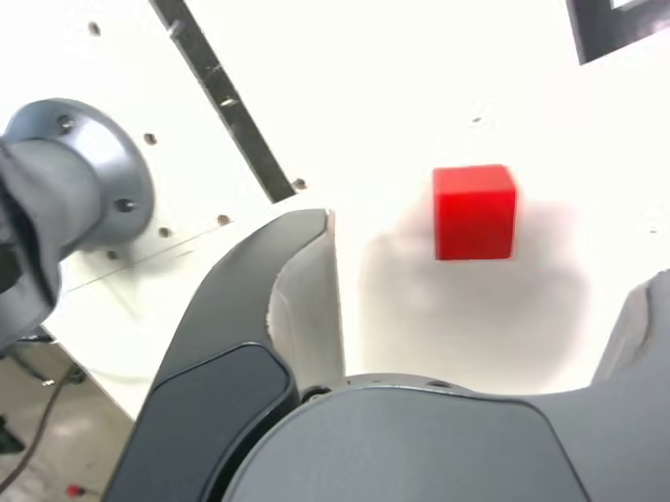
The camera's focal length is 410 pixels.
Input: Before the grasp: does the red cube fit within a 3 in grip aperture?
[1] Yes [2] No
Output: [1]
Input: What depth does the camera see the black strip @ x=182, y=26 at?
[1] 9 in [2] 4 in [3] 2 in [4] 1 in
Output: [1]
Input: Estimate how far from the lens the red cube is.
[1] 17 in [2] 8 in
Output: [2]
